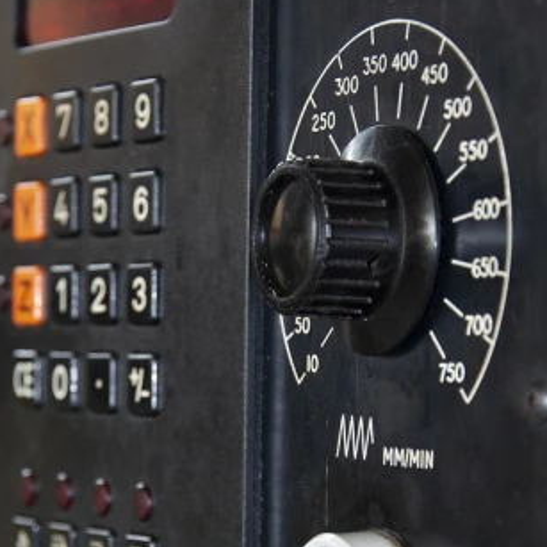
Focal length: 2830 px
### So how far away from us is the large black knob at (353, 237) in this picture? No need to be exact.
53 centimetres.

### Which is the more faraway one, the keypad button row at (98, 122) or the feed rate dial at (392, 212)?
The keypad button row.

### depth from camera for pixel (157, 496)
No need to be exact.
61 centimetres.

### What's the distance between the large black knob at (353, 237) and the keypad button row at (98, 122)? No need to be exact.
11 centimetres.

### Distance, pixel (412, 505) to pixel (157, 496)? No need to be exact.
9 centimetres.

